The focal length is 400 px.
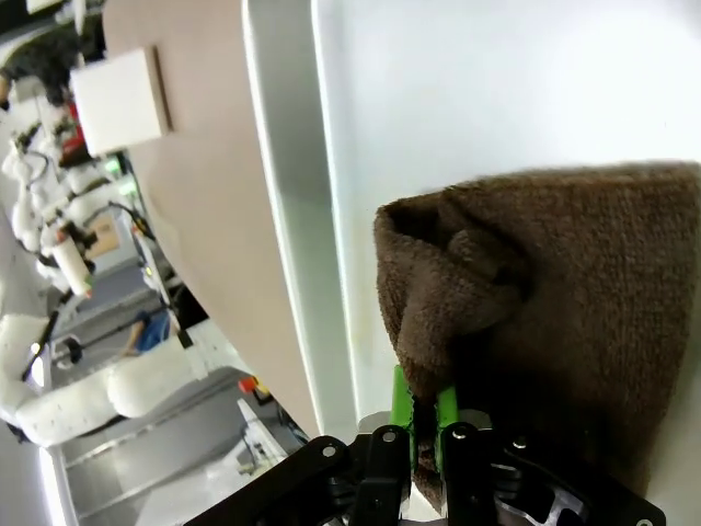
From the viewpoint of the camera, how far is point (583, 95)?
80 mm

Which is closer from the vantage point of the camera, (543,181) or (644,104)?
(644,104)

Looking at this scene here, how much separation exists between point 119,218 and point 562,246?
3.219 meters

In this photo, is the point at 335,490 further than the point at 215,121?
No

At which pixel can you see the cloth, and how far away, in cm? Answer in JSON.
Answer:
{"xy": [548, 308], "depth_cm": 10.8}

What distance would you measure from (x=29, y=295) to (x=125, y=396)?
17.662 feet

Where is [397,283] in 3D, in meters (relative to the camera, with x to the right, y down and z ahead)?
(0.017, 0.003, 0.128)

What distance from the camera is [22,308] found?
3911mm

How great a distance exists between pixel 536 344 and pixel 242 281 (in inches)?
12.40

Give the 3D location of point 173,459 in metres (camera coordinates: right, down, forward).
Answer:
(-1.499, 1.619, 3.039)

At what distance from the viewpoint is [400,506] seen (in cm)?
7.8

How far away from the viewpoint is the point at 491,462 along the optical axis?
0.298ft

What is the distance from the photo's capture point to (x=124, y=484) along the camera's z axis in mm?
2788

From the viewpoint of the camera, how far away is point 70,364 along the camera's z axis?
195.5cm

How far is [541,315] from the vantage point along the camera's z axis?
0.110 metres

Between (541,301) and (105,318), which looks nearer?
(541,301)

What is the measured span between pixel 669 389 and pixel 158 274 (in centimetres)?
245.4

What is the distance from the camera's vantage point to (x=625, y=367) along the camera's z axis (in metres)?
0.090
